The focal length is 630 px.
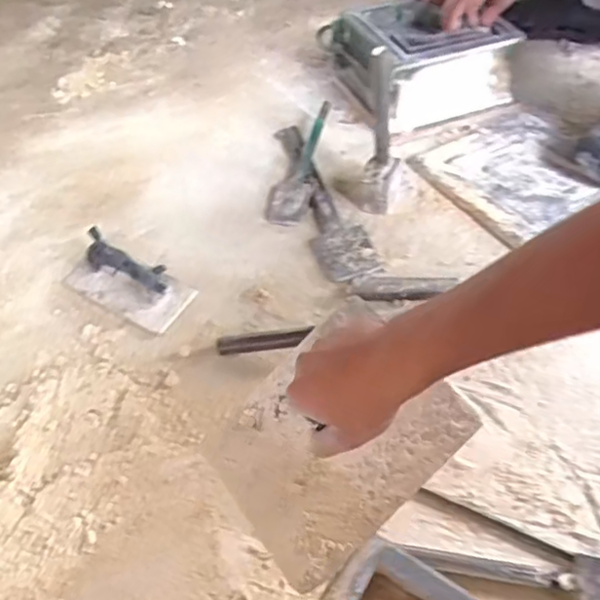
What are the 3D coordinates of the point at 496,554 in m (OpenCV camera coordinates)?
(0.194, 0.251, 0.624)

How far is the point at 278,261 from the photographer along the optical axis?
89.8cm

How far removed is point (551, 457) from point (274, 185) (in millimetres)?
546

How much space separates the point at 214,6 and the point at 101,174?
2.036ft

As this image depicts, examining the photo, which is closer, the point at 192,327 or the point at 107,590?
the point at 107,590

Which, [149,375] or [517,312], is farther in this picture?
[149,375]

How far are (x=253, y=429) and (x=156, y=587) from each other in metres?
0.21

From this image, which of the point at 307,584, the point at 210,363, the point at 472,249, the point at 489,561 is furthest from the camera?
the point at 472,249

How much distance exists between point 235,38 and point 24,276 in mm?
679

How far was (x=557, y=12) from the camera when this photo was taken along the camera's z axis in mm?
1149

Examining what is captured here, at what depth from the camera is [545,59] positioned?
46.12 inches

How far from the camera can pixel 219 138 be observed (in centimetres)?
104.0

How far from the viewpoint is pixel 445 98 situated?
39.88 inches

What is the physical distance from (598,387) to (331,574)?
0.42 m

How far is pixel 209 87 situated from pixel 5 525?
816 mm

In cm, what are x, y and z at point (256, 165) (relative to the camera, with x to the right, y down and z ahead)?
(-6.9, -21.3, 100.0)

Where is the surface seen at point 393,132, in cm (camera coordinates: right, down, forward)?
(15.0, -27.0, 102.1)

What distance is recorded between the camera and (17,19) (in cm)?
147.4

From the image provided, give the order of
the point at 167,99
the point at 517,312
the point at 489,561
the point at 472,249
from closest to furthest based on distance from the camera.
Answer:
the point at 517,312
the point at 489,561
the point at 472,249
the point at 167,99

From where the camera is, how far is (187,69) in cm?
121.9

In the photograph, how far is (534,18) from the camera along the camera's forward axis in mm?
1152

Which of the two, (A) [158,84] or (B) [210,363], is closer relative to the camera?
(B) [210,363]

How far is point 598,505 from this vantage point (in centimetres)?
65.1
